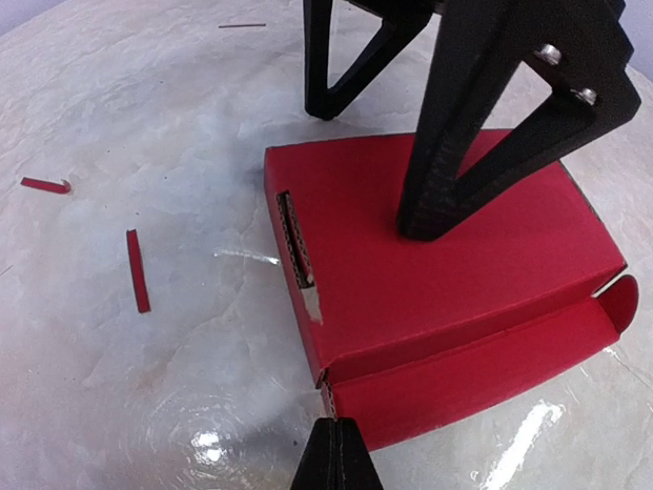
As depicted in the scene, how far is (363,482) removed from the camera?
2.47 inches

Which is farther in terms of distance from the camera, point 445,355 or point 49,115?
point 49,115

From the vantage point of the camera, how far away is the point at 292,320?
0.121 m

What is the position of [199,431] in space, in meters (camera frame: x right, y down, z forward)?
(-0.039, 0.057, 0.099)

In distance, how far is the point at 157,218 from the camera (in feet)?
0.458

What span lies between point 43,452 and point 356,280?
121 mm

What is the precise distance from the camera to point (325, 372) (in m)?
0.094

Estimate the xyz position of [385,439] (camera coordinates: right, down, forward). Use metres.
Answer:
(0.017, 0.057, 0.099)

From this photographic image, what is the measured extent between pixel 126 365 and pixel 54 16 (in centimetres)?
40.5

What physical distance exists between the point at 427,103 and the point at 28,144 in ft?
0.698

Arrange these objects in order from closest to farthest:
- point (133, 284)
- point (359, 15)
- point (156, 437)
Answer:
point (156, 437), point (133, 284), point (359, 15)

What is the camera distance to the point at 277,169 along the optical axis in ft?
0.398

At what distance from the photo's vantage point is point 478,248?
109 mm

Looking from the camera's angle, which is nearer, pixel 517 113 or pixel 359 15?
pixel 517 113

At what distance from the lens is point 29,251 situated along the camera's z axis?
4.93 inches

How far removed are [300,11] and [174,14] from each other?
107 millimetres

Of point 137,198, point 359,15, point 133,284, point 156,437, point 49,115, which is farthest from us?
point 359,15

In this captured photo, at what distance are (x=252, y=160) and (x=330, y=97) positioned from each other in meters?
0.048

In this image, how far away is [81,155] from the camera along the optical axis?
0.517 ft

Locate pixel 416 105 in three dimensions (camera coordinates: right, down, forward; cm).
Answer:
(5.0, -7.8, 19.4)

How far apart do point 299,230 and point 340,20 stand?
0.223 metres

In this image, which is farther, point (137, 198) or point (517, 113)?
point (517, 113)

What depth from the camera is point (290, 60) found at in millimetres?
210
